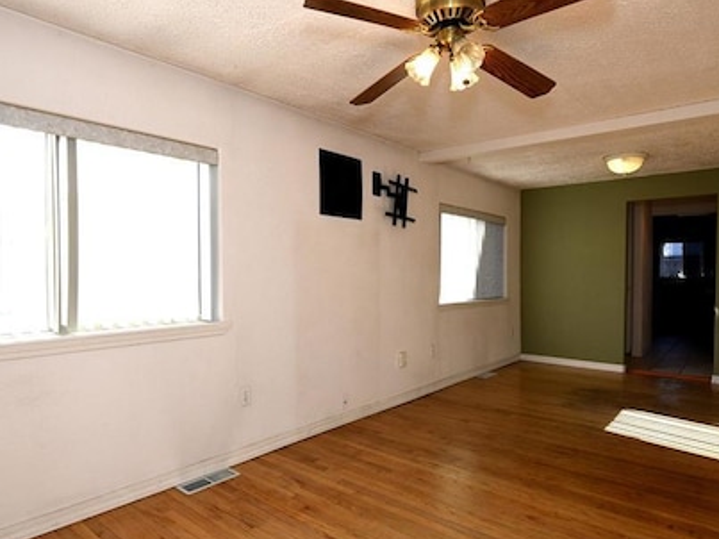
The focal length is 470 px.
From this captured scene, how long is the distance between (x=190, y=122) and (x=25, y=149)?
91 centimetres

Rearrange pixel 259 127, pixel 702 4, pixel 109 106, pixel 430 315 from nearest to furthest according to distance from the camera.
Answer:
pixel 702 4 < pixel 109 106 < pixel 259 127 < pixel 430 315

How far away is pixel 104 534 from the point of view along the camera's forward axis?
91.1 inches

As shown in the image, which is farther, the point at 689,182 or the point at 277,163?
the point at 689,182

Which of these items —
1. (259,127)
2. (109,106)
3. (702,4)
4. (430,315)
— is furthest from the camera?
(430,315)

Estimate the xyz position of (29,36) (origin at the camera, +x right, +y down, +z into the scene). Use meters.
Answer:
(-1.61, -1.13, 2.33)

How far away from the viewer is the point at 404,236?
4.71m

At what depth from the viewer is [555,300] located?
22.1 feet

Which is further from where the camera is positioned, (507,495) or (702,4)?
(507,495)

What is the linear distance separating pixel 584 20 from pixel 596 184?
456 centimetres

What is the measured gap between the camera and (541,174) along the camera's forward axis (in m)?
5.89

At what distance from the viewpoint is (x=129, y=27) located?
7.97 feet

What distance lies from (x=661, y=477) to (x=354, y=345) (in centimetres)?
238

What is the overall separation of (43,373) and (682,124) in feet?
14.8

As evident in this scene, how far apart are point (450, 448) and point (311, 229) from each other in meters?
1.98

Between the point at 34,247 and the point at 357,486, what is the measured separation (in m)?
2.25

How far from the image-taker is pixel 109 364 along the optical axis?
8.48 ft

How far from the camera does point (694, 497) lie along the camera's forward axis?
271 centimetres

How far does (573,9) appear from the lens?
226 cm

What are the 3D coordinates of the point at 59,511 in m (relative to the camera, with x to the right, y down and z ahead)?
(-1.54, 1.24, 2.37)

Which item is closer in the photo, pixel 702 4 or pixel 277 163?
pixel 702 4

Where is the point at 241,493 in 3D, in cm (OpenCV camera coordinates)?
(-70, 134, 276)

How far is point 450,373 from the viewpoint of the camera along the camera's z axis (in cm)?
543
